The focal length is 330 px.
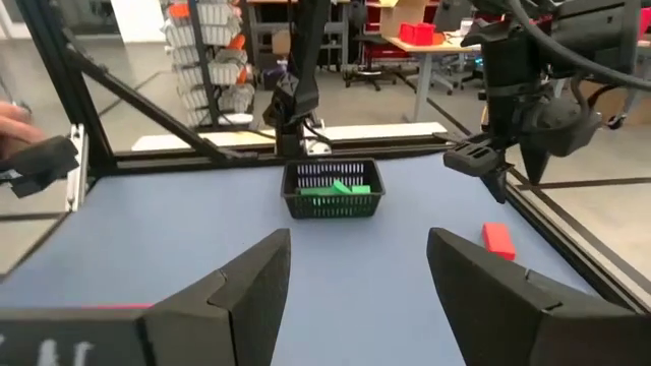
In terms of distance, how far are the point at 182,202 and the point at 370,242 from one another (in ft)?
1.02

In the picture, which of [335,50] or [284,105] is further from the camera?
[335,50]

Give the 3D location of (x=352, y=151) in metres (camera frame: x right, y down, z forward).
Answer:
(0.051, -0.065, 0.652)

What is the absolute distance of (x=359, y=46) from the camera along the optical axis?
12.234ft

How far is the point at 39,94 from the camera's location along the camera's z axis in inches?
126.09

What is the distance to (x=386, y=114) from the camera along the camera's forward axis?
3.07 meters

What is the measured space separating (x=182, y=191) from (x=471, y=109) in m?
3.19

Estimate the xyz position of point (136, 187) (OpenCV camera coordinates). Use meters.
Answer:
(-0.332, 0.005, 0.572)

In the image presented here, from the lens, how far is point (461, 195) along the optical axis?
1.780 feet

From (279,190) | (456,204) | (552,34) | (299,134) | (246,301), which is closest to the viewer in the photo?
(246,301)

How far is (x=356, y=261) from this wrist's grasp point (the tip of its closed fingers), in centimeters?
32.5

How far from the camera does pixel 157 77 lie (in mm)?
3936

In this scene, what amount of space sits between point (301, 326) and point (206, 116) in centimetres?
255.1

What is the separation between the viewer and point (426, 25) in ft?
7.09

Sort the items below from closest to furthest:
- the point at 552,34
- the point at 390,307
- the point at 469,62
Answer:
1. the point at 552,34
2. the point at 390,307
3. the point at 469,62

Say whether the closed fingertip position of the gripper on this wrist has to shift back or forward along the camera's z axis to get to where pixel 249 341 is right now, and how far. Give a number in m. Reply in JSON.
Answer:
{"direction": "back", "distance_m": 0.041}

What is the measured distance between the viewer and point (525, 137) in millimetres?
360

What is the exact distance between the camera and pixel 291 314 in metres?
0.36

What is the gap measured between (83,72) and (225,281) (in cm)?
62.7

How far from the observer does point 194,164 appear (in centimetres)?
61.5

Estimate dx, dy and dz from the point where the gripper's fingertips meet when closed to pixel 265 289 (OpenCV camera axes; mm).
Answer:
(-25, 6, -32)

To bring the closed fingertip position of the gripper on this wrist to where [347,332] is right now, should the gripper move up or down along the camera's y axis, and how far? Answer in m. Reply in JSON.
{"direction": "down", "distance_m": 0.135}

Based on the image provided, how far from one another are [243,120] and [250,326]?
274.3 cm

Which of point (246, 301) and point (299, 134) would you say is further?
point (299, 134)

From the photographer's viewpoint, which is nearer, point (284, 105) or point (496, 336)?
point (496, 336)

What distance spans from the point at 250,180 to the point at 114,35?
542.8 cm

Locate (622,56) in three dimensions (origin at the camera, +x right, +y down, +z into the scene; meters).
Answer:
(0.243, -0.106, 0.269)
